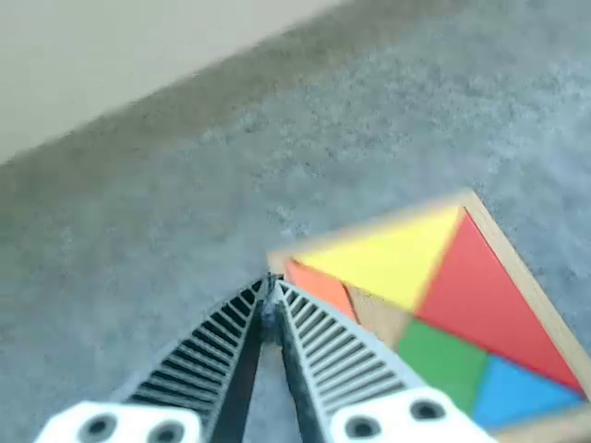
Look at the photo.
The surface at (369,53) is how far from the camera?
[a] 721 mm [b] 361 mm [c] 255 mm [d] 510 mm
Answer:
[b] 361 mm
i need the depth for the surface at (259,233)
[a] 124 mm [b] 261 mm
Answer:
[b] 261 mm
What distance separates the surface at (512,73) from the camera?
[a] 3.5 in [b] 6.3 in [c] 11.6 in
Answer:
[c] 11.6 in
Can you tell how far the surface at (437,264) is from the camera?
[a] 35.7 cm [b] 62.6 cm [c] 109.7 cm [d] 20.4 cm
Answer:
[d] 20.4 cm
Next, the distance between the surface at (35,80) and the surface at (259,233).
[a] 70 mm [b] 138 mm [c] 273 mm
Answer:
[c] 273 mm
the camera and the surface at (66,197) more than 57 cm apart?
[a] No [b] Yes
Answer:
[a] No
